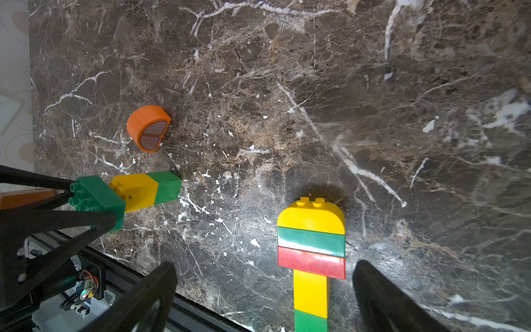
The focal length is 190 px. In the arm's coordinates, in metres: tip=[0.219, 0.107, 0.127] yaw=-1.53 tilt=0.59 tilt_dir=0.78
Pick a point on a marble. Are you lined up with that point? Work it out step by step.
Marble: pixel (362, 104)
Going straight down, the gripper lands at: (305, 219)
Error right in the image ≈ 0.047 m
Error up in the image ≈ 0.103 m
Image right, in the arm's axes = (cos(yaw), sin(yaw)) = (cos(-1.53), sin(-1.53)) = (0.041, -0.999)
Image up, in the arm's axes = (-sin(yaw), cos(yaw)) = (0.999, 0.041)
Move = error right · image right + error up · image up = 0.047 · (0.041, -0.999) + 0.103 · (0.999, 0.041) = (0.105, -0.043) m
Target = tip + move = (0.219, 0.107) + (0.105, -0.043) = (0.324, 0.064) m
Length of the move = √(0.105² + (-0.043)²) = 0.113 m
Lined up (within 0.02 m)? 0.113 ≥ 0.02, so no
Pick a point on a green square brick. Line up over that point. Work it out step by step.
Green square brick: pixel (168, 180)
Going straight down, the gripper lands at: (305, 219)
Error right in the image ≈ -0.198 m
Error up in the image ≈ 0.022 m
Image right, in the arm's axes = (cos(yaw), sin(yaw)) = (cos(-1.53), sin(-1.53)) = (0.041, -0.999)
Image up, in the arm's axes = (-sin(yaw), cos(yaw)) = (0.999, 0.041)
Move = error right · image right + error up · image up = -0.198 · (0.041, -0.999) + 0.022 · (0.999, 0.041) = (0.014, 0.199) m
Target = tip + move = (0.219, 0.107) + (0.014, 0.199) = (0.233, 0.306) m
Length of the move = √(0.014² + 0.199²) = 0.199 m
Lined up before the move (within 0.02 m)? 0.199 ≥ 0.02, so no
